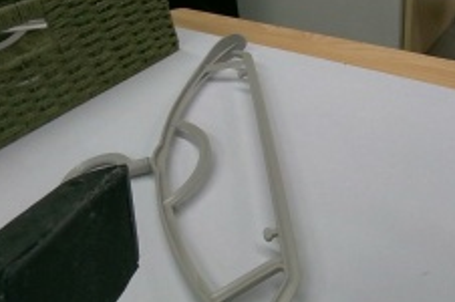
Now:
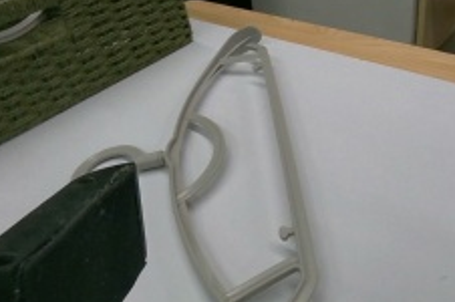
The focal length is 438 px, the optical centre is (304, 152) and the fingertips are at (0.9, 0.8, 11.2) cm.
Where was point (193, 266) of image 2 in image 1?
[180, 269]
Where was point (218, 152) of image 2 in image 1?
[204, 157]
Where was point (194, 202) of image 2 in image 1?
[180, 207]
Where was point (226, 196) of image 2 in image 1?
[212, 200]
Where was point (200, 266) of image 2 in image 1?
[186, 269]
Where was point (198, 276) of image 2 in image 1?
[184, 278]
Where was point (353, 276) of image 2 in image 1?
[339, 276]
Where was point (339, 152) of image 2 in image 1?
[323, 154]
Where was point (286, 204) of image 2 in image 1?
[270, 206]
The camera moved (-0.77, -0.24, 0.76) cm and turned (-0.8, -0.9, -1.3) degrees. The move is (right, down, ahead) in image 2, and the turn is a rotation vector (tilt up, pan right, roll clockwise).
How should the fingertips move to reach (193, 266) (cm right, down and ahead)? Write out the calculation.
In image 1: (180, 269)
Lens distortion: small
Corrected for the turn = (180, 269) rotated by (0.8, 0.9, 1.3) degrees = (185, 259)
Disparity in x = 185 - 193 = -8 px, too small to triangulate
Estimated depth ≈ 28.5 cm
Right of the camera = (x - centre x) × depth / focal length = (193 - 304) × 28.5 / 438 = -7.2 cm
Down from the camera = (y - centre y) × depth / focal length = (266 - 152) × 28.5 / 438 = 7.4 cm
From the fingertips = (right, down, depth) - fingertips = (-7.2, 7.4, 28.5) - (0.9, 0.8, 11.2) = (-8.1, 6.6, 17.3) cm
Would the fingertips close on that exact spot? no
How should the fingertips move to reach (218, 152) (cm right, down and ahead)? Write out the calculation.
In image 1: (204, 157)
Lens distortion: small
Corrected for the turn = (204, 157) rotated by (0.8, 0.9, 1.3) degrees = (211, 149)
Disparity in x = 211 - 218 = -7 px, too small to triangulate
Estimated depth ≈ 36.7 cm
Right of the camera = (x - centre x) × depth / focal length = (218 - 304) × 36.7 / 438 = -7.2 cm
Down from the camera = (y - centre y) × depth / focal length = (152 - 152) × 36.7 / 438 = 0.0 cm
From the fingertips = (right, down, depth) - fingertips = (-7.2, 0.0, 36.7) - (0.9, 0.8, 11.2) = (-8.1, -0.8, 25.5) cm
Would the fingertips close on that exact spot? no
